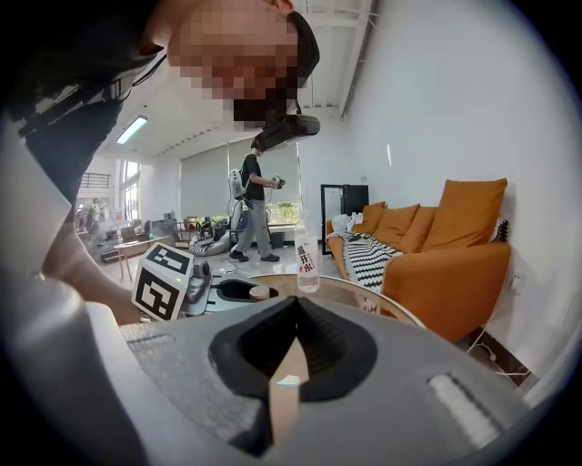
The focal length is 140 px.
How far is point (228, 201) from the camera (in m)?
3.527
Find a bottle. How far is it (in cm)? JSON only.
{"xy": [306, 237], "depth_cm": 35.8}
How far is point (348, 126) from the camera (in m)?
2.511
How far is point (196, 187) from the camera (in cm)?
363.8
